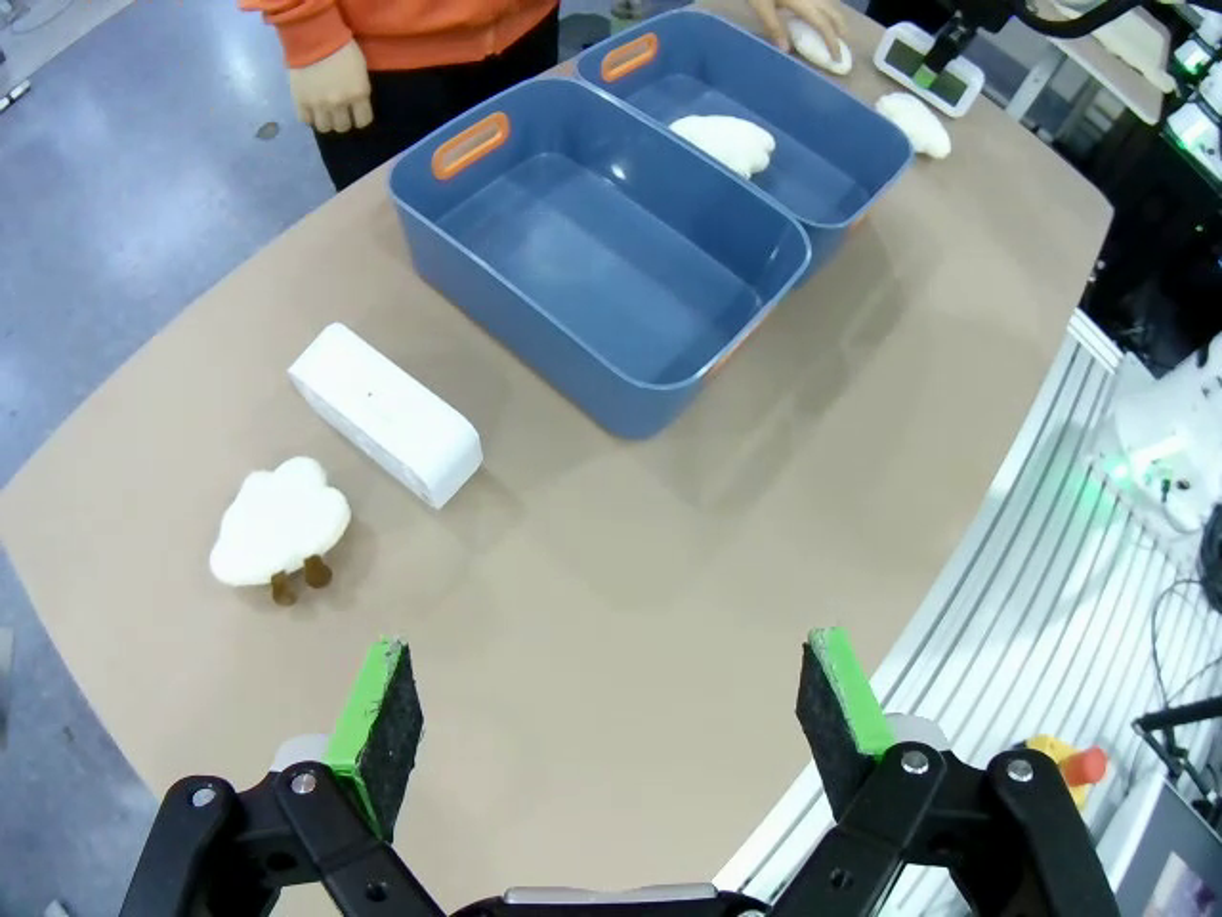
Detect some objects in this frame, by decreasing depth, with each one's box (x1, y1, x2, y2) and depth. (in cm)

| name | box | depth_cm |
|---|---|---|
| white cloud plush toy | [781, 11, 853, 75] | 71.2 |
| white electronic device | [873, 21, 985, 118] | 70.7 |
| white electronic device | [1094, 334, 1222, 535] | 68.1 |
| white cloud plush toy | [874, 92, 951, 159] | 65.7 |
| blue plastic bin | [577, 10, 913, 269] | 62.4 |
| white cloud plush toy | [670, 115, 775, 180] | 57.2 |
| blue plastic bin | [391, 78, 810, 437] | 55.6 |
| white cloud plush toy | [210, 457, 351, 604] | 41.4 |
| white electronic device | [288, 323, 483, 508] | 41.0 |

